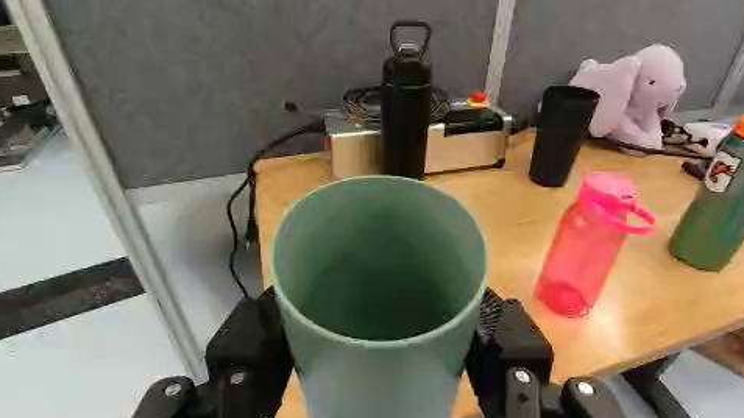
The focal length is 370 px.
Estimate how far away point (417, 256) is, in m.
0.168
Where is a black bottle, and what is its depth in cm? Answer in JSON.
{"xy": [407, 114], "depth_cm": 53.8}
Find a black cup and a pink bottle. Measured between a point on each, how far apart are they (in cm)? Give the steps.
Black cup: at (563, 133), depth ≈ 63.2 cm
Pink bottle: at (590, 251), depth ≈ 39.4 cm
Offset across the image ≈ 19.9 cm
Depth offset = 63.2 - 39.4 = 23.8 cm
Straight-line distance = √(offset across the image² + depth offset²) = √(19.9² + 23.8²) = 31.0 cm
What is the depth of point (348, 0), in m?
0.713
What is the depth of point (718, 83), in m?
1.141
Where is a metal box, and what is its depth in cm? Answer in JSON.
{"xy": [465, 142], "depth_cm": 70.4}
